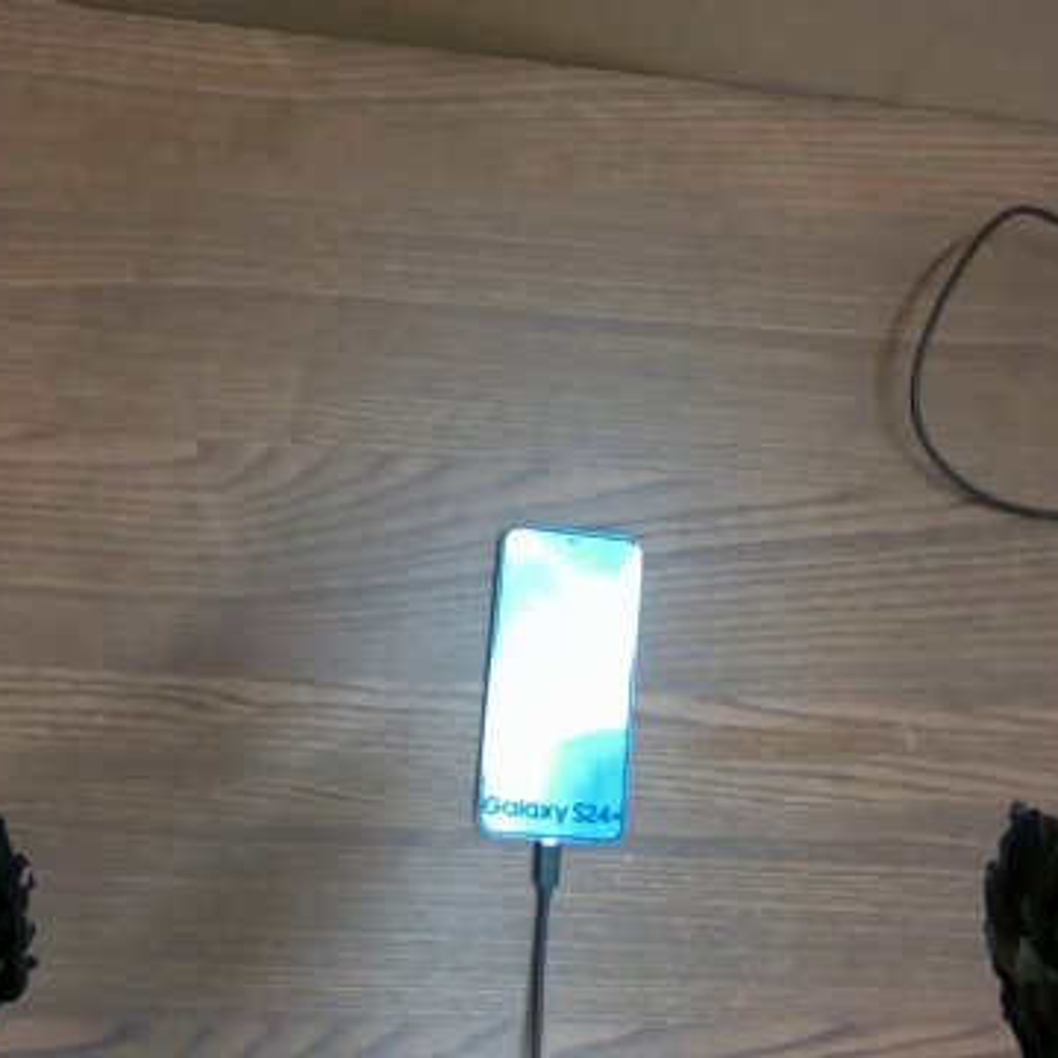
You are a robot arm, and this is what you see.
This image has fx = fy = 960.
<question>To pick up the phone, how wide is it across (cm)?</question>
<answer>7.6 cm</answer>
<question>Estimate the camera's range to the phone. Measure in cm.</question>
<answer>49.5 cm</answer>
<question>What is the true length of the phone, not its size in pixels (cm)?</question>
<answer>15.7 cm</answer>
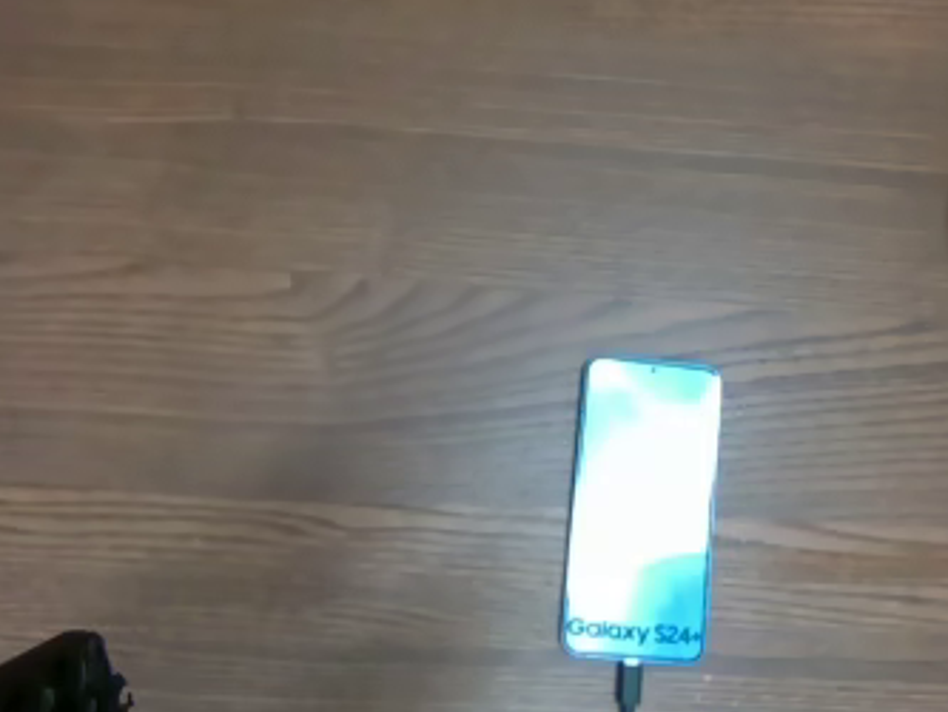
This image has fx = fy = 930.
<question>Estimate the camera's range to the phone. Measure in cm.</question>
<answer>50.3 cm</answer>
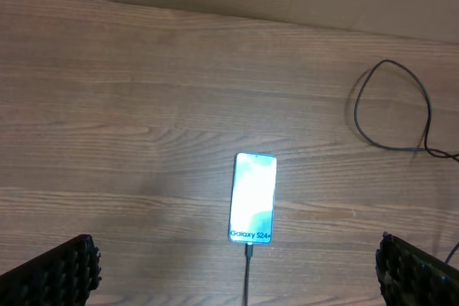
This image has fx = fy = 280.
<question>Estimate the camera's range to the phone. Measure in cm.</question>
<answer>50.3 cm</answer>
